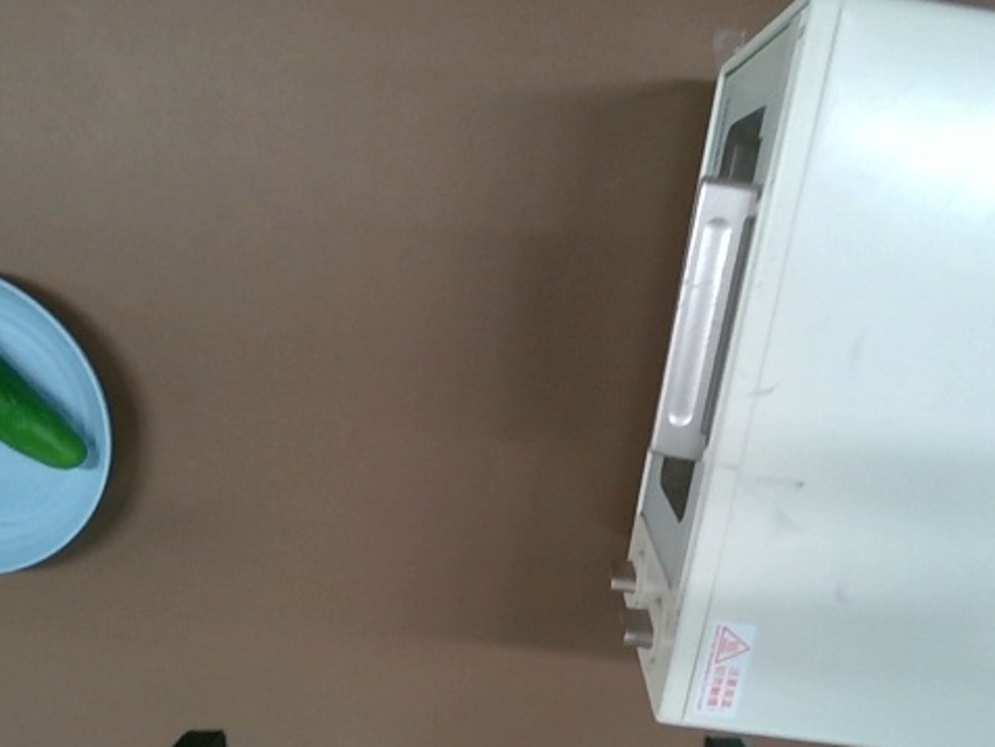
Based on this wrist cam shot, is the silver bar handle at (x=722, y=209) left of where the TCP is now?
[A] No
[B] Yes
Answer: [A]
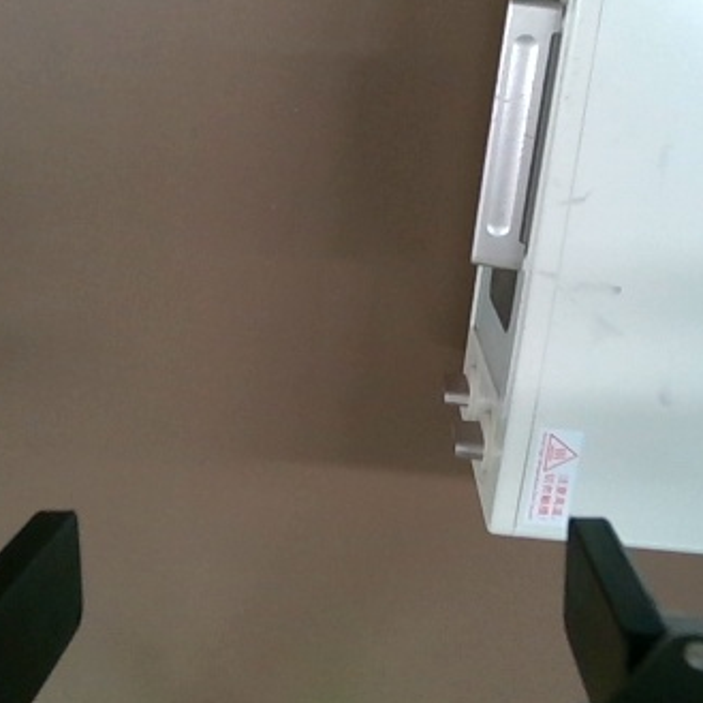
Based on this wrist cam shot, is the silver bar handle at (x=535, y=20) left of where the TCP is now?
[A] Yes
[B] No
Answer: [B]
